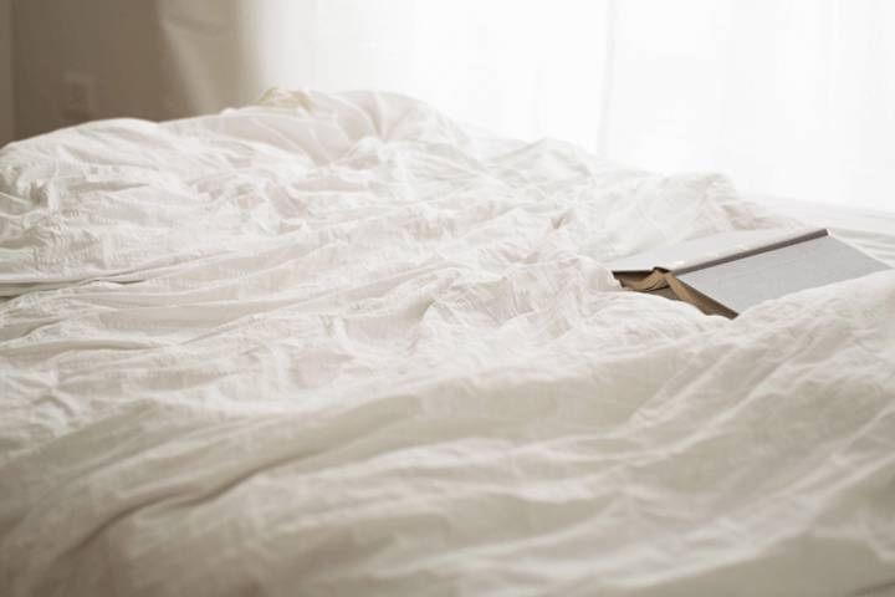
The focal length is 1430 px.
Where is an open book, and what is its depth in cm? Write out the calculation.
Position in the image: (743, 266)
Endpoints: (617, 276), (888, 266)
Size in the image = sqrt((888 - 617)**2 + (276 - 266)**2) = 271 px
True size ~ 24.0 cm
Distance = focal length * true size / size in the image = 1430 * 24.0 / 271 = 126.6 cm
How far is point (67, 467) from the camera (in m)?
1.004
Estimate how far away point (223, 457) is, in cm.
97.3
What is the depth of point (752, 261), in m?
1.272
